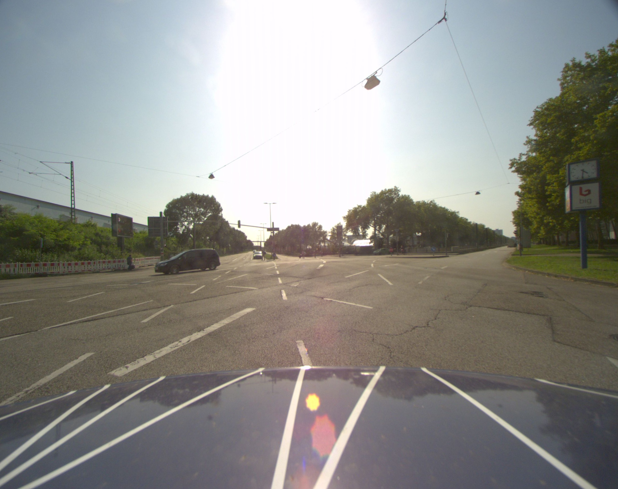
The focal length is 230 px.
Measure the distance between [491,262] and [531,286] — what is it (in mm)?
14142

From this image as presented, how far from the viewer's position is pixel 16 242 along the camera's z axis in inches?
748

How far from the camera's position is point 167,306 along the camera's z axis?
6.65m

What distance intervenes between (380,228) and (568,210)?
53.0m

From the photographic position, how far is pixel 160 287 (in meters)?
9.75

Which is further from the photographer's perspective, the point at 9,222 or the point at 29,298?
the point at 9,222

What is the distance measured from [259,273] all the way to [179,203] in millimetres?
37295

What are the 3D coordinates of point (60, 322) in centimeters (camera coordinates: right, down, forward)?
(-595, 186, 543)

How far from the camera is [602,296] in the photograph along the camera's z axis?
293 inches

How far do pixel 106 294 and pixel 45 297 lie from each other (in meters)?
2.23

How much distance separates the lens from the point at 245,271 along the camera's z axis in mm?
15284

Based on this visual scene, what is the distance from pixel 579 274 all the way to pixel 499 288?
5728 mm

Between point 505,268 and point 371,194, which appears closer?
point 505,268

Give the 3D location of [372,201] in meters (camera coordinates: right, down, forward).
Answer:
(16.77, -11.46, 63.04)

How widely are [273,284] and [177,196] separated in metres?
41.9

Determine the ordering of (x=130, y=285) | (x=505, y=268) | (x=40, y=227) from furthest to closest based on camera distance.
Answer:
(x=40, y=227), (x=505, y=268), (x=130, y=285)

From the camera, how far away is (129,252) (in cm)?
3073

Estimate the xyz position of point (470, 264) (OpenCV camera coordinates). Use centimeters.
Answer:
(1268, 158, 1873)

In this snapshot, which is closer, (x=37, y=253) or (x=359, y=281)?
(x=359, y=281)

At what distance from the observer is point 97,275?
19.3 meters

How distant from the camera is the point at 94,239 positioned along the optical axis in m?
26.0

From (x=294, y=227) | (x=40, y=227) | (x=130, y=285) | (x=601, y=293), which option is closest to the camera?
(x=601, y=293)

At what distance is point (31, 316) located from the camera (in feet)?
19.4
